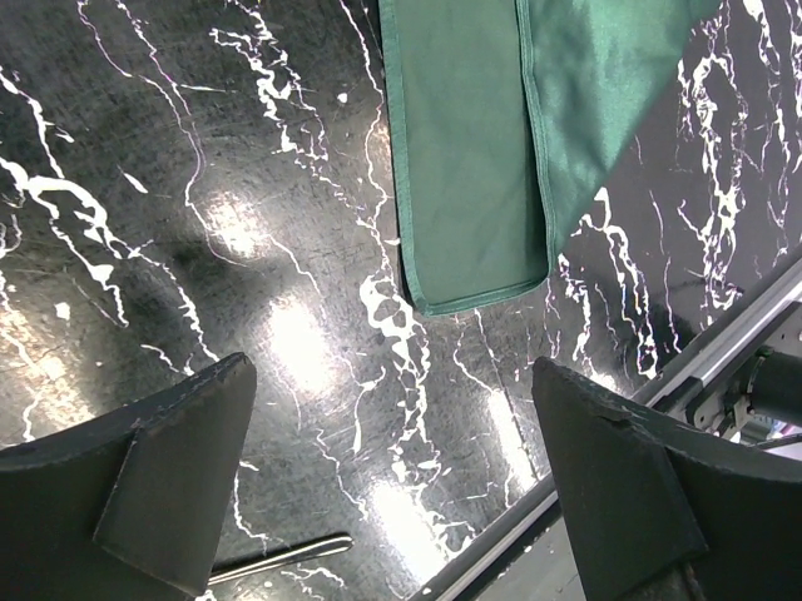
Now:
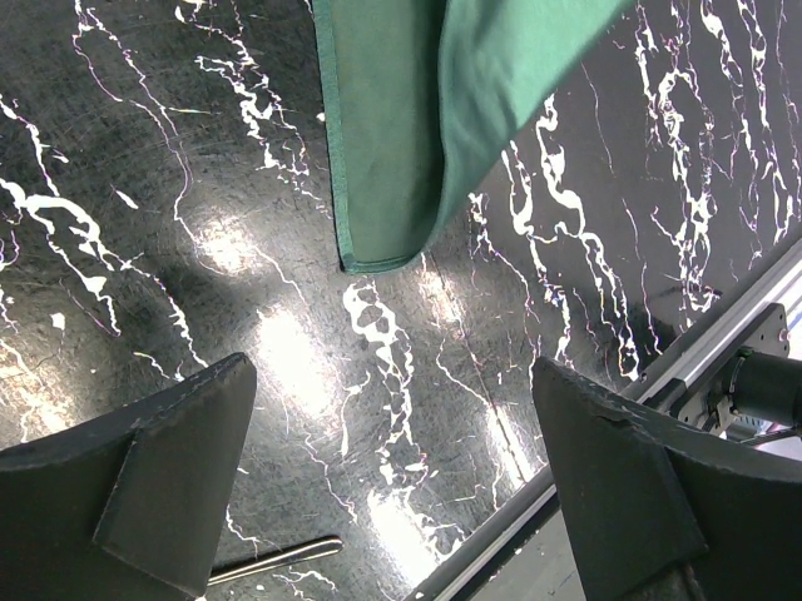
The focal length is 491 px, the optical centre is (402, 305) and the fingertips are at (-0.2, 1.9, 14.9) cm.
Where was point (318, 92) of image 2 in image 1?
[342, 70]
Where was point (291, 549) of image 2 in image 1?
[300, 546]
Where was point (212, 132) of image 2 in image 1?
[227, 112]
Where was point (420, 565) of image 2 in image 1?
[429, 562]
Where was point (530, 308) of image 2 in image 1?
[551, 304]
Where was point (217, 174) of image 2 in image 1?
[231, 157]
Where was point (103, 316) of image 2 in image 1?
[109, 306]
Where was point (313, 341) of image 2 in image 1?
[328, 335]
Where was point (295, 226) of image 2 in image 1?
[311, 213]
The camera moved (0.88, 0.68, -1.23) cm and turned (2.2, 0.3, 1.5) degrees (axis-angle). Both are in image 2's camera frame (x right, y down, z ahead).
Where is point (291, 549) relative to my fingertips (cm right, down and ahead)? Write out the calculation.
In image 1: (300, 546)
Lens distortion: small
With the camera's turn undone = (300, 546) rotated by (-2.2, -0.3, -1.5) degrees = (302, 573)
Shift in y = 573 − 549 = 24 px
Pixels from centre = 573 − 305 = 268 px
Depth = (focal length × move down − pixels from centre × move ahead) ÷ shift = (491 × 0.68 − 268 × (-1.23)) ÷ 24 = (333.88 − (-329.64)) ÷ 24 = 663.52 ÷ 24 = 27.6 cm
Right of the camera ≈ -6.4 cm
Down from the camera ≈ 13.8 cm
From the fingertips = (right, down, depth) − fingertips = (-6.4, 13.8, 27.6) − (-0.2, 1.9, 14.9) = (-6.2, 11.9, 12.7) cm
Would closing now pinch that exact spot? no
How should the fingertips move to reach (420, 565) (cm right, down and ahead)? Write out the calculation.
In image 1: (429, 562)
Lens distortion: small
With the camera's turn undone = (429, 562) rotated by (-2.2, -0.3, -1.5) degrees = (434, 586)
Shift in y = 586 − 565 = 21 px
Pixels from centre = 586 − 305 = 281 px
Depth = (focal length × move down − pixels from centre × move ahead) ÷ shift = (491 × 0.68 − 281 × (-1.23)) ÷ 21 = (333.88 − (-345.63)) ÷ 21 = 679.51 ÷ 21 = 32.4 cm
Right of the camera ≈ 1.2 cm
Down from the camera ≈ 17.4 cm
From the fingertips = (right, down, depth) − fingertips = (1.2, 17.4, 32.4) − (-0.2, 1.9, 14.9) = (1.4, 15.5, 17.5) cm
Would closing now pinch that exact spot? no
